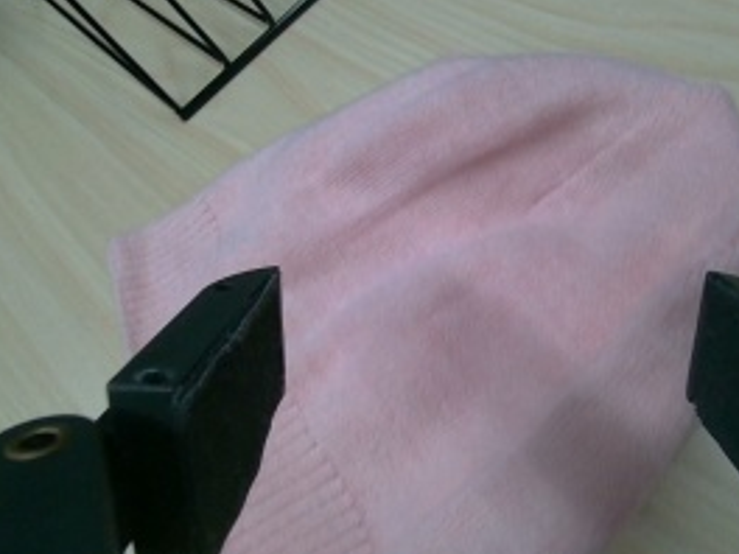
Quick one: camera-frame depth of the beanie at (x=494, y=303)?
0.175 metres.
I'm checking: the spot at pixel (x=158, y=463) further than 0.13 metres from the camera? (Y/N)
N.
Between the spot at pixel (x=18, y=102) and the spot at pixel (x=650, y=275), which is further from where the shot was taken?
The spot at pixel (x=18, y=102).
